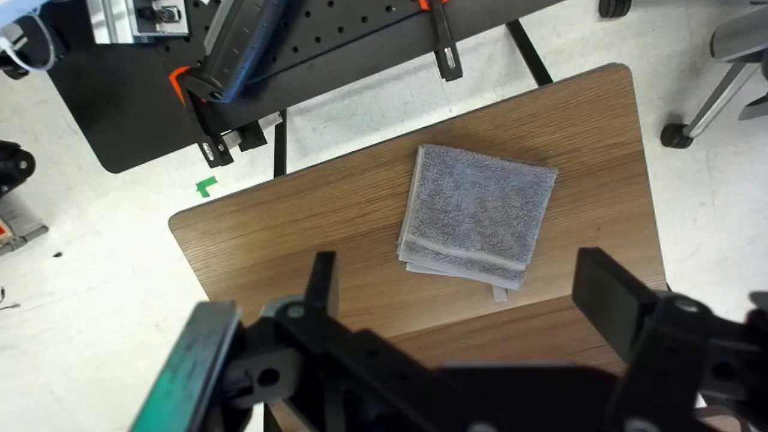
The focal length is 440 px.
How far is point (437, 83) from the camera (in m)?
1.21
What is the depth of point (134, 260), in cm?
157.1
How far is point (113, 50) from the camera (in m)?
0.49
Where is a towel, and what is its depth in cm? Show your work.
Pixel: (478, 197)
Edge pixels: (407, 204), (538, 231)
Size in pixels = sqrt((538 - 407)**2 + (231 - 204)**2) = 134 px
Physical size ~ 17.0 cm
Distance = focal length * physical size / size in pixels = 440 * 17.0 / 134 = 55.8 cm
